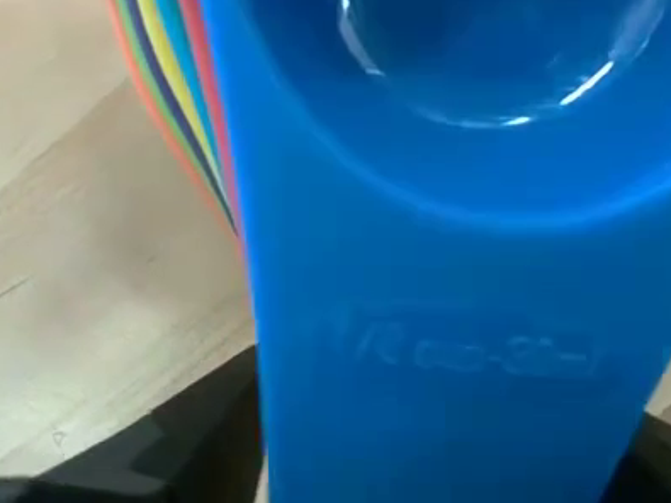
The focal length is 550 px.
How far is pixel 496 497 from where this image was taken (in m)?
0.06

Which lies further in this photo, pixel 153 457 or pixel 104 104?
pixel 104 104

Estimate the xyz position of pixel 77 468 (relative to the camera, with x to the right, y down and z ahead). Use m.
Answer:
(-0.029, 0.024, 0.060)

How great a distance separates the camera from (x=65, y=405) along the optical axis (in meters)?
0.13

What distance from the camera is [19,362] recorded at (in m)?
0.13

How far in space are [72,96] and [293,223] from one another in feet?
0.29

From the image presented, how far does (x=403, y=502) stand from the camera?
6.0cm

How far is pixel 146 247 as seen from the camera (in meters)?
0.12

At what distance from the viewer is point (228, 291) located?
0.12 meters

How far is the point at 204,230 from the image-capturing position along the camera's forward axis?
0.396 feet

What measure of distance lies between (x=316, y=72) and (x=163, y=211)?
79 mm

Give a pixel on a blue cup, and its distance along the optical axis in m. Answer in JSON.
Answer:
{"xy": [473, 68], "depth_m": 0.056}

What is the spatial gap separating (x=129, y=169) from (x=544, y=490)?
0.325 feet

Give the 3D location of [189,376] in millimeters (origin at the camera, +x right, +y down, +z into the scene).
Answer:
(-34, 30, 129)

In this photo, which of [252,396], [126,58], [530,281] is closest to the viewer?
[530,281]

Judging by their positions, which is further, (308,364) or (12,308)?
(12,308)

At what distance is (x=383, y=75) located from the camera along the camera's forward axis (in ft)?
0.18
